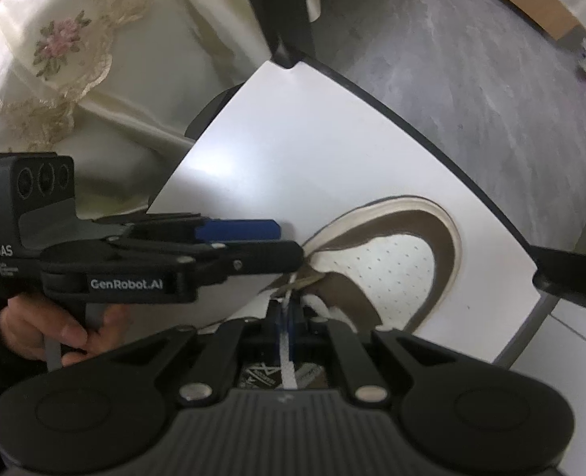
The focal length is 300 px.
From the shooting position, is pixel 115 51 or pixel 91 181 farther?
pixel 91 181

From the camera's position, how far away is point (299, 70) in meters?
0.228

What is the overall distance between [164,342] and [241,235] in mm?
139

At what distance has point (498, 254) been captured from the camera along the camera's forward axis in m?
0.215

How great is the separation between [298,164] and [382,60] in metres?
0.521

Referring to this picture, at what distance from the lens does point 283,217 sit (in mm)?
244

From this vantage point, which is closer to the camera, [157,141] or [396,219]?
[396,219]

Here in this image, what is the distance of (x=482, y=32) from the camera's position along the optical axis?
50.4cm

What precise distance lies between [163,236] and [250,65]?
0.347 metres

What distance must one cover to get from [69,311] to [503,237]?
13.28 inches

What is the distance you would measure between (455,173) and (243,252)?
184mm

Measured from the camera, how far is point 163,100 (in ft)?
1.174

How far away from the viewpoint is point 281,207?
243 millimetres

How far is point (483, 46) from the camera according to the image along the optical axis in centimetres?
51.3

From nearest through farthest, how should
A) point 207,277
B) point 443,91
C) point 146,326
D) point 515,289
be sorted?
point 207,277 → point 515,289 → point 146,326 → point 443,91

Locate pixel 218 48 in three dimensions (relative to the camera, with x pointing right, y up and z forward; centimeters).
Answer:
(-10.4, 27.0, 35.1)

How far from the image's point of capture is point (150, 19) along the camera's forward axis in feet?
0.791

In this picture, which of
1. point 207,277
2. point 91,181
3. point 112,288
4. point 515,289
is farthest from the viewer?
point 91,181

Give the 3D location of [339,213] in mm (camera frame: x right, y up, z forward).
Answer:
(37, 20, 235)

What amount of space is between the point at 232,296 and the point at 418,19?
74.2 cm

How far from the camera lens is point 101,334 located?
0.163 m

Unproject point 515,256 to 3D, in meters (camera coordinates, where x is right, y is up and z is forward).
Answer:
(0.200, -0.017, 0.212)

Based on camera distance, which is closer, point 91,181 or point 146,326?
point 146,326
